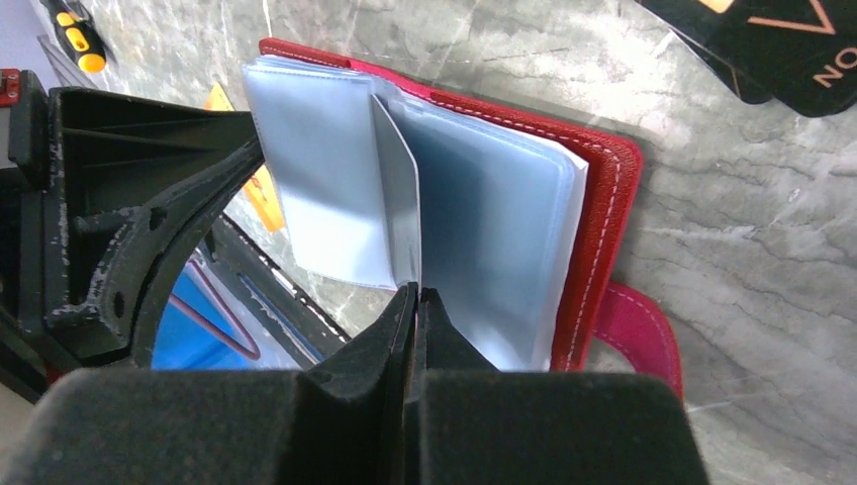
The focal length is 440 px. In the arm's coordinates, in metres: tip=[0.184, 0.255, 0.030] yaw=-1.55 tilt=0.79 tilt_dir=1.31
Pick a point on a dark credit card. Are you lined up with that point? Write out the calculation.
Dark credit card: pixel (783, 39)
Where the gripper would land if it went straight down: (443, 278)
Error right in the image ~ 0.066 m
Error up in the image ~ 0.091 m
Image right, in the arm's axes = (cos(yaw), sin(yaw)) = (cos(-1.55), sin(-1.55)) = (0.021, -1.000)
Image up, in the arm's axes = (-sin(yaw), cos(yaw)) = (1.000, 0.021)
Move = error right * image right + error up * image up = 0.066 * (0.021, -1.000) + 0.091 * (1.000, 0.021) = (0.092, -0.064) m
New position = tip + move = (0.184, 0.255) + (0.092, -0.064) = (0.276, 0.191) m
Distance to move = sqrt(0.092**2 + (-0.064)**2) = 0.112 m
Lined up (within 0.02 m)? 0.112 >= 0.02, so no
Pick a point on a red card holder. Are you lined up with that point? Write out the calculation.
Red card holder: pixel (611, 154)
Where the gripper would land if it went straight down: (443, 278)
Error right in the image ~ 0.044 m
Error up in the image ~ 0.062 m
Image right, in the arm's axes = (cos(yaw), sin(yaw)) = (cos(-1.55), sin(-1.55)) = (0.021, -1.000)
Image up, in the arm's axes = (-sin(yaw), cos(yaw)) = (1.000, 0.021)
Move = error right * image right + error up * image up = 0.044 * (0.021, -1.000) + 0.062 * (1.000, 0.021) = (0.063, -0.043) m
New position = tip + move = (0.184, 0.255) + (0.063, -0.043) = (0.247, 0.212) m
Distance to move = sqrt(0.063**2 + (-0.043)**2) = 0.076 m
Lined up (within 0.02 m)? 0.076 >= 0.02, so no
